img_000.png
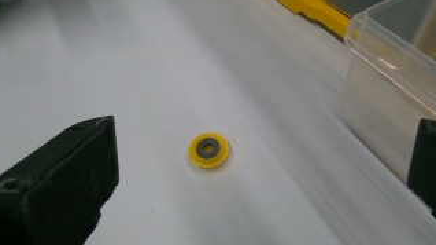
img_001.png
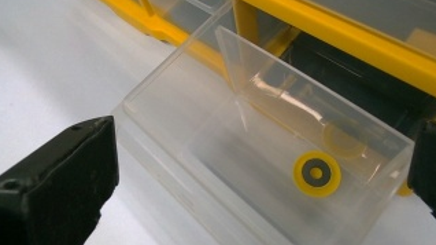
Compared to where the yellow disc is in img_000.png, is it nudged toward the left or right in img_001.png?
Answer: right
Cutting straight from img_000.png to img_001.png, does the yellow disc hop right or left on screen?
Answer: right
